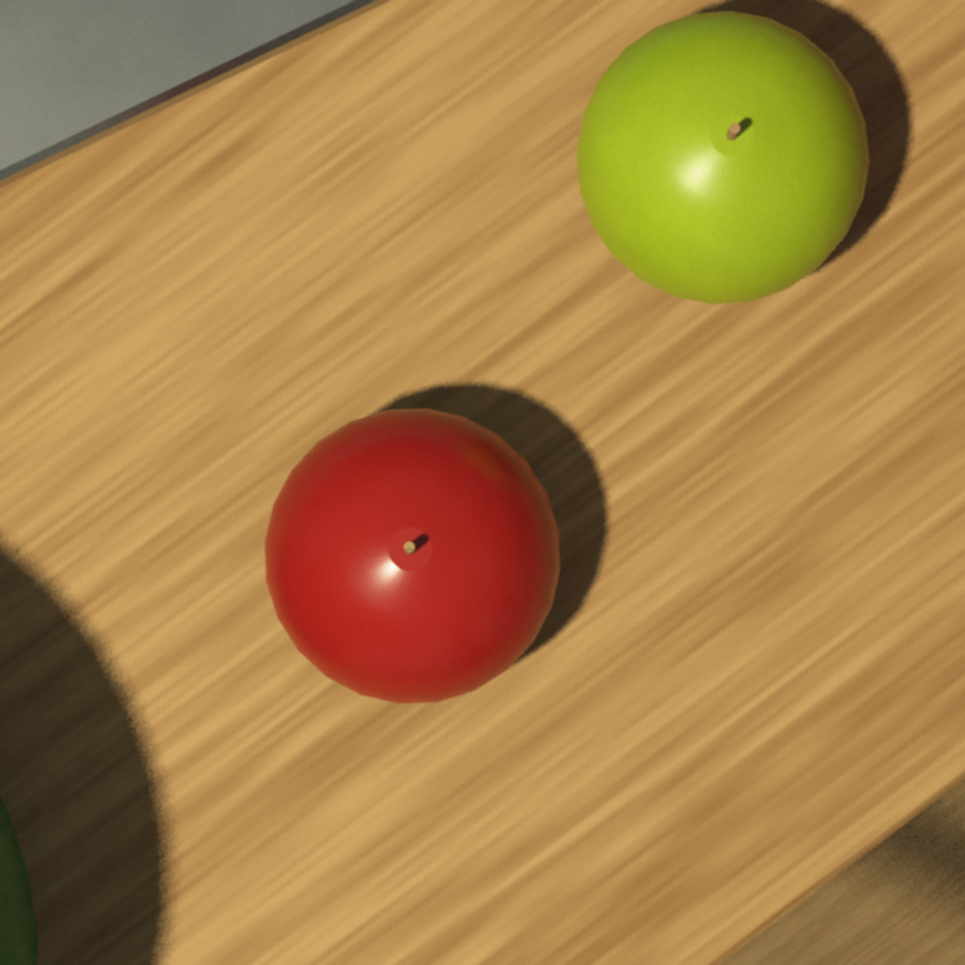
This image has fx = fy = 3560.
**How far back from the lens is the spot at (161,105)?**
0.91 m

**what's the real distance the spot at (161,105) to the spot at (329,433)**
0.09 m

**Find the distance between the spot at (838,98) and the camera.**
0.86 m

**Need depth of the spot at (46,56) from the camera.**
0.90 m

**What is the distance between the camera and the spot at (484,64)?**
0.91 m

